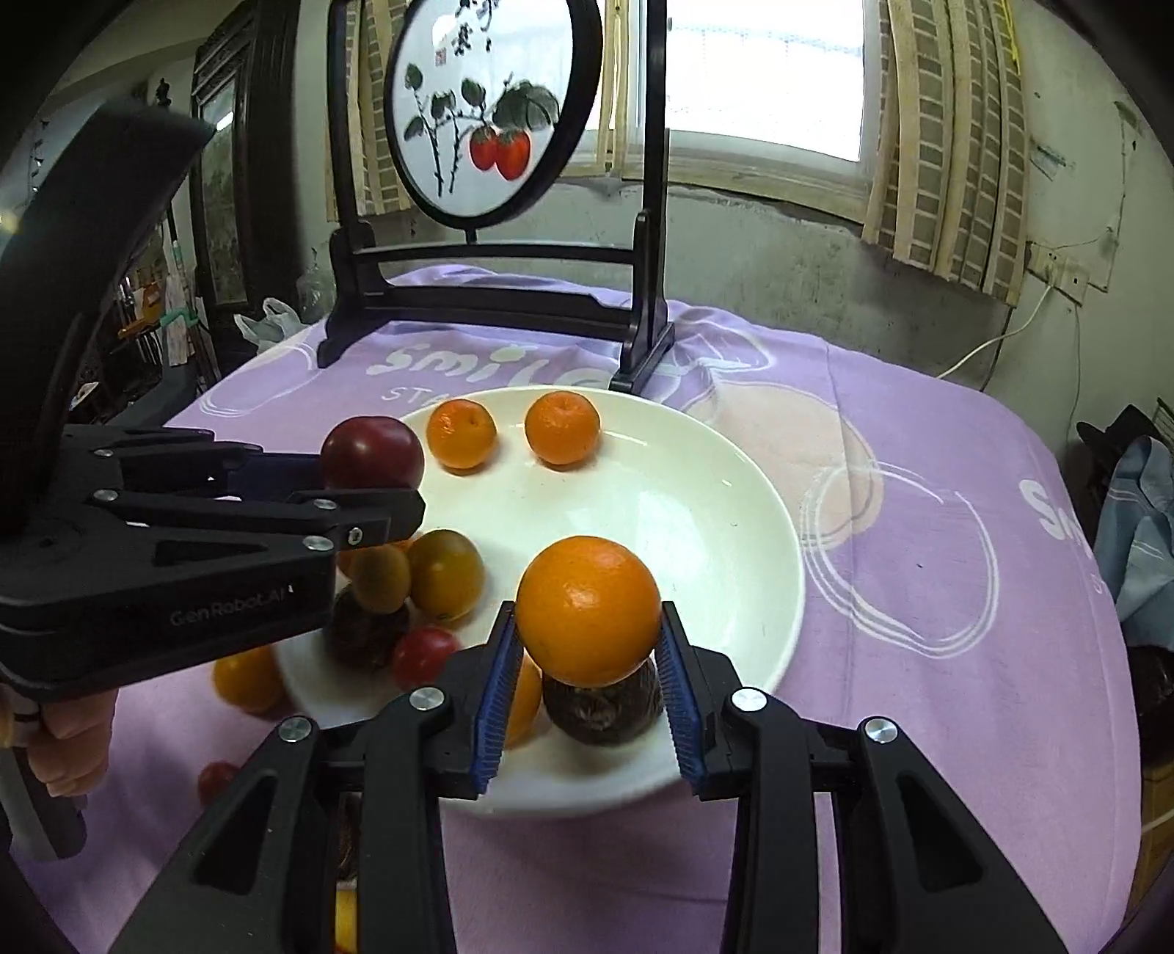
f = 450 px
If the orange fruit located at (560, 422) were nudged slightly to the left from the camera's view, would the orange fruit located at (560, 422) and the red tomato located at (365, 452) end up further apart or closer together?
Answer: closer together
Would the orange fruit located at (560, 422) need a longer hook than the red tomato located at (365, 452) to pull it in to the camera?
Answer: yes
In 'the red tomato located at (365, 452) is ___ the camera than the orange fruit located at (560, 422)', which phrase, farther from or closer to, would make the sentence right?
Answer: closer to
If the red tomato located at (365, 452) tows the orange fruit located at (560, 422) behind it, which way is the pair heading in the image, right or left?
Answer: left
